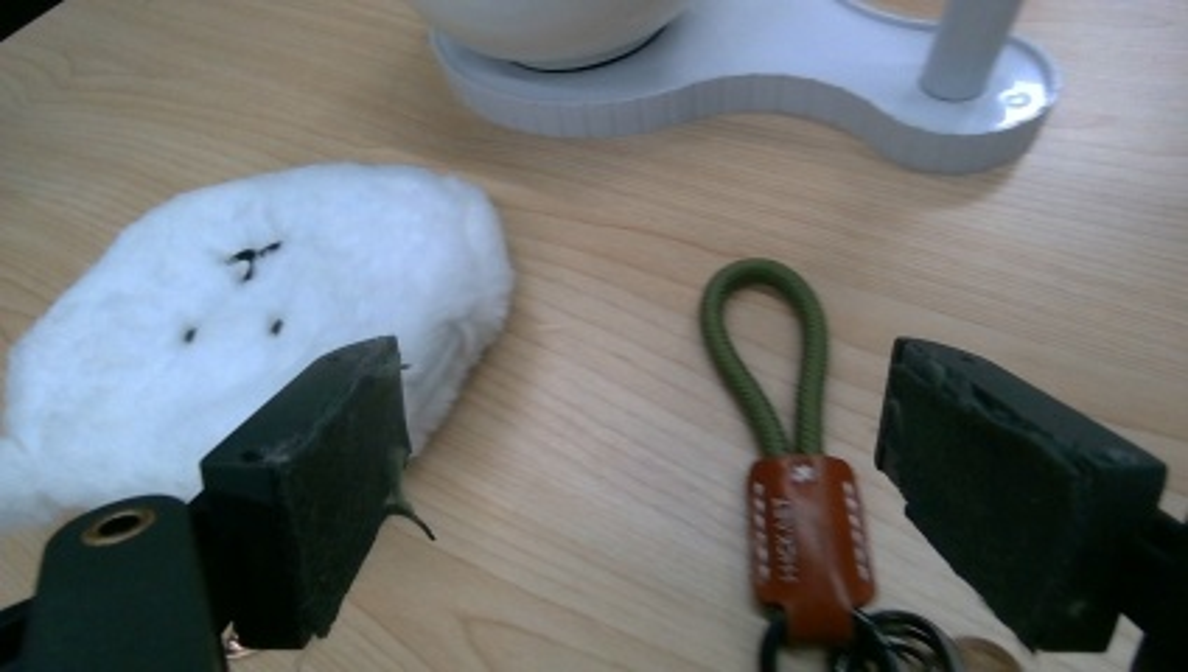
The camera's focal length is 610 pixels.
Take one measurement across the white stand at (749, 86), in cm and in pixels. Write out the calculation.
Physical span ≈ 21.4 cm
Edge pixels: (452, 86), (1057, 86)
Span in the image = 1057 − 452 = 605 px
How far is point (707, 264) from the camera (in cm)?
19.0
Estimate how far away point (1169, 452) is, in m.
0.140
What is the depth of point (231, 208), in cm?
19.5
